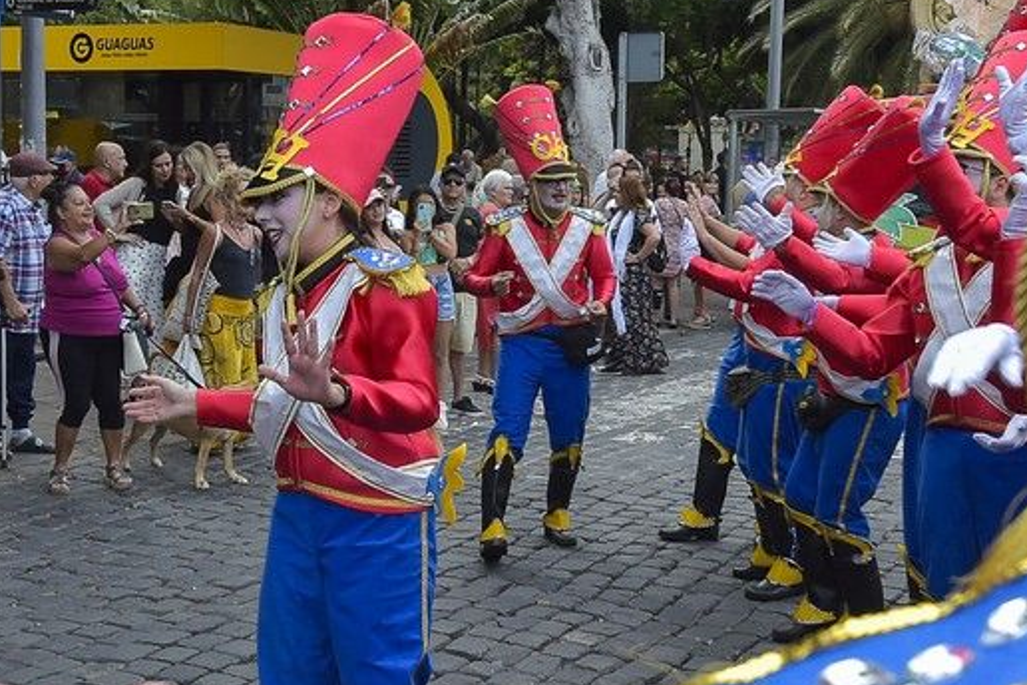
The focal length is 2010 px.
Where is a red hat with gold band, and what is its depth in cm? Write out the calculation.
Pixel: (343, 106)
Opposite edges: (265, 198), (389, 24)
Size in the image = sqrt((389 - 265)**2 + (198 - 24)**2) = 214 px
Actual size ~ 46.0 cm
Distance = focal length * actual size / size in the image = 2010 * 46.0 / 214 = 432.1 cm
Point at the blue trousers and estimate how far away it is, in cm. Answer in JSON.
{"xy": [349, 624], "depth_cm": 412.5}
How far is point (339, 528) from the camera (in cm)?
413.2
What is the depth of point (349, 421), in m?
4.099
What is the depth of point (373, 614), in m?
4.109
